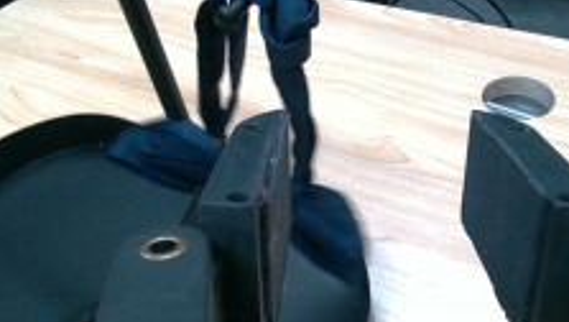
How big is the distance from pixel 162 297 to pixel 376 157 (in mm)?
307

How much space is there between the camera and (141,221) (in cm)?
35.4

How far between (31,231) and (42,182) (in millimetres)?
44

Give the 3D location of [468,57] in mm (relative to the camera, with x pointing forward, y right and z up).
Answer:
(421, 144, 81)

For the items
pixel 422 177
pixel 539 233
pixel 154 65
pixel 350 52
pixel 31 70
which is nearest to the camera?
pixel 539 233

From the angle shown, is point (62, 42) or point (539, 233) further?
point (62, 42)

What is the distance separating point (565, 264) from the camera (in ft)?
0.239

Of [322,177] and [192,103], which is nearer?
[322,177]

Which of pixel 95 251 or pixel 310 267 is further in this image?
pixel 95 251

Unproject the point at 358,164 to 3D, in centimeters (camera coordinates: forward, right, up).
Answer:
(35.8, 4.9, -0.2)

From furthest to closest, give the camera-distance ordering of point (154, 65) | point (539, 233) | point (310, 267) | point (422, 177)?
point (422, 177) → point (310, 267) → point (154, 65) → point (539, 233)

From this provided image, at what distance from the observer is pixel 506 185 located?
8.5 cm

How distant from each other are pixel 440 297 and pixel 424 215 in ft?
0.177

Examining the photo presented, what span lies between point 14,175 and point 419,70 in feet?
1.003

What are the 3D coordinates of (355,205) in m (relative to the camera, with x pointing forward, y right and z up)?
(0.334, 0.044, -0.027)

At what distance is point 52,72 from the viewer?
1.682ft

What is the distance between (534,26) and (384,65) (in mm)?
1283

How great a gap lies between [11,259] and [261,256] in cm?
32.3

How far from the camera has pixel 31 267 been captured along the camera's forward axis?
0.346 m

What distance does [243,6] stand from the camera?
6.49 inches

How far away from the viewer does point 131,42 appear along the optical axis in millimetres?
529

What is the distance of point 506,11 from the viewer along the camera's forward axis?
157.7 cm

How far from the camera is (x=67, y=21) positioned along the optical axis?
0.581 meters
